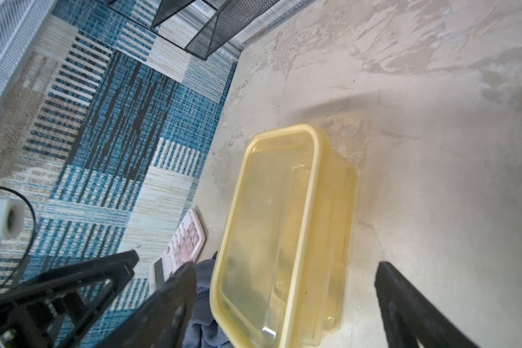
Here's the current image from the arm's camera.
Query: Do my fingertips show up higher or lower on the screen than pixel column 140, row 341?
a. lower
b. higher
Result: b
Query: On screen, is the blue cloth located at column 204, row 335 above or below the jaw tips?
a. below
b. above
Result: a
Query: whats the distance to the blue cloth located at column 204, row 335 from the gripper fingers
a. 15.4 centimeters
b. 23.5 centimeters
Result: b
